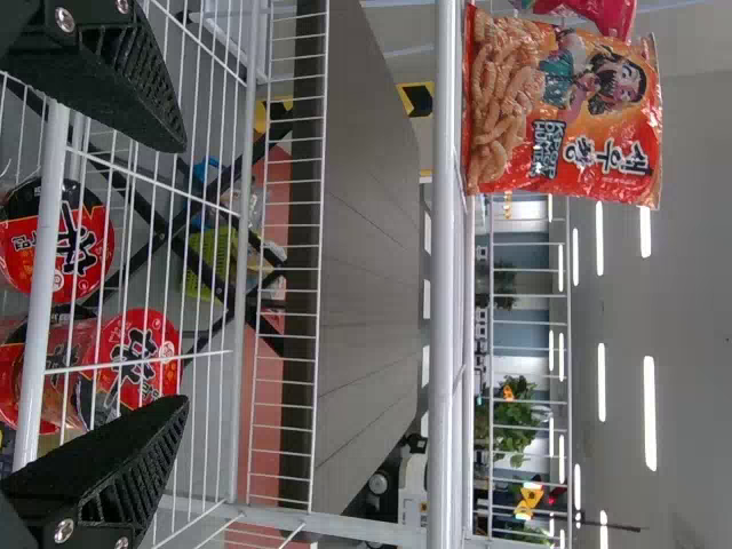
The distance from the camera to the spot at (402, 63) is one hundred sixty-three centimetres.
